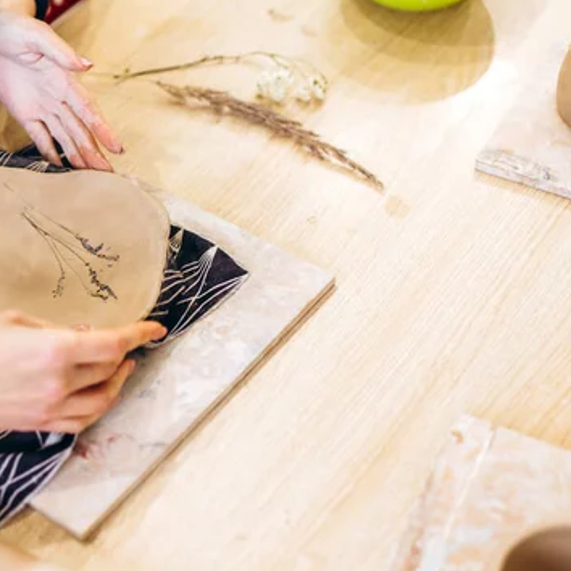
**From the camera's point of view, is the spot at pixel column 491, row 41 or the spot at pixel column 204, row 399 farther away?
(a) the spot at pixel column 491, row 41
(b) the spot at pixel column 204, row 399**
a

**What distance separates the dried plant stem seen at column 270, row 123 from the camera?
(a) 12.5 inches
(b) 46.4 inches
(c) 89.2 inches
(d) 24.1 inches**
b

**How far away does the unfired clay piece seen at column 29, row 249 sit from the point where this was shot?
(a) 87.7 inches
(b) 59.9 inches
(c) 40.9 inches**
c

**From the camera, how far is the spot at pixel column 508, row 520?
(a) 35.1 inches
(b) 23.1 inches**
a

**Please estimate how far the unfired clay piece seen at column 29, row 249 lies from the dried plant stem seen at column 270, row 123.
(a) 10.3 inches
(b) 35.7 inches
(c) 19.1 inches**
a

